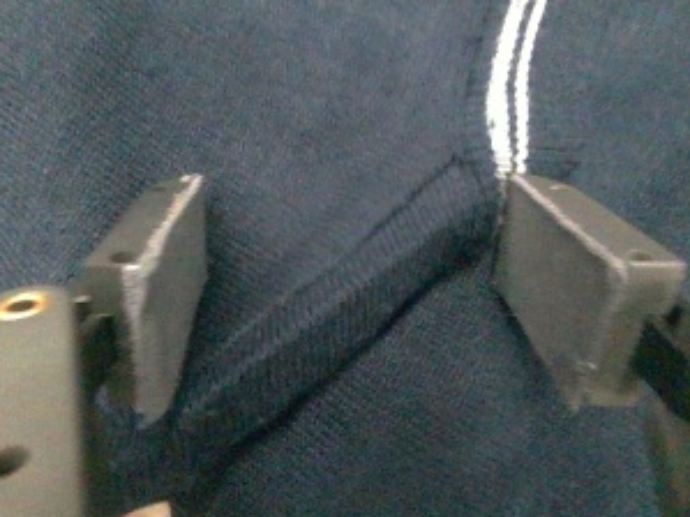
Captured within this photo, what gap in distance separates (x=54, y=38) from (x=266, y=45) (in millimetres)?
55

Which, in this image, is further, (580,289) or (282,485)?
(282,485)

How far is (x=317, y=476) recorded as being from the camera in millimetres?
114

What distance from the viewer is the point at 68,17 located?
122 mm

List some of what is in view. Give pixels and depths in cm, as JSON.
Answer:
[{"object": "raised seam ridge", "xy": [340, 328], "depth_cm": 11.9}]

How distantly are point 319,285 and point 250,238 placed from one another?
0.070 feet

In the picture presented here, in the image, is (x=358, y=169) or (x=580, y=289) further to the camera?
(x=358, y=169)

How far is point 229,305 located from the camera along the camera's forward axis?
4.81 inches

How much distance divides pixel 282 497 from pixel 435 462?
0.037 metres

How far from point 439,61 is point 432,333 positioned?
7.4 centimetres

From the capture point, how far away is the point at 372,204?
0.424 ft

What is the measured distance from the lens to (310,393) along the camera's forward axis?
122 millimetres

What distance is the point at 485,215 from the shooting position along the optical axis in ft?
0.426

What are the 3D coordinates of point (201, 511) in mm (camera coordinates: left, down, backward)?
(32, 56, -108)

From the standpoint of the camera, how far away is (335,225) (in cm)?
12.8

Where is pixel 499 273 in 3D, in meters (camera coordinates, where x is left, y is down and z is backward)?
(-0.040, 0.004, -0.134)

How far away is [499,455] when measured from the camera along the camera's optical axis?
0.397 feet

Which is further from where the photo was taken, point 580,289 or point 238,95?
point 238,95
